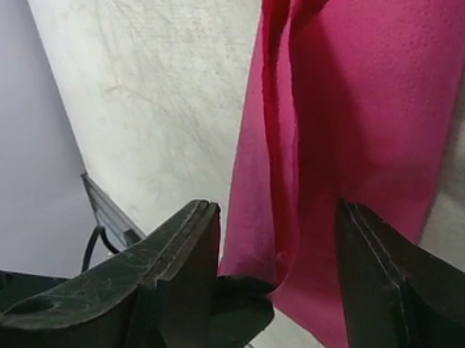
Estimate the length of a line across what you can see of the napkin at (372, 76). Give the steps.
True size ≈ 5.7 cm
Edges: (255, 49), (454, 96)
Size in the image = √((454 − 255)² + (96 − 49)²) = 204 px
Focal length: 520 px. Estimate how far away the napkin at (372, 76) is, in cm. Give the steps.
Distance from the camera = focal length × true size / size in the image = 520 × 5.7 / 204 = 14.5 cm
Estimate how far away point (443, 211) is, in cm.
15.7
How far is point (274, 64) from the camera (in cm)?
14.9
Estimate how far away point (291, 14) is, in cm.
14.6
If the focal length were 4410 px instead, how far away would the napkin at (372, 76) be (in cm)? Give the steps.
Distance from the camera = focal length × true size / size in the image = 4410 × 5.7 / 204 = 123.2 cm
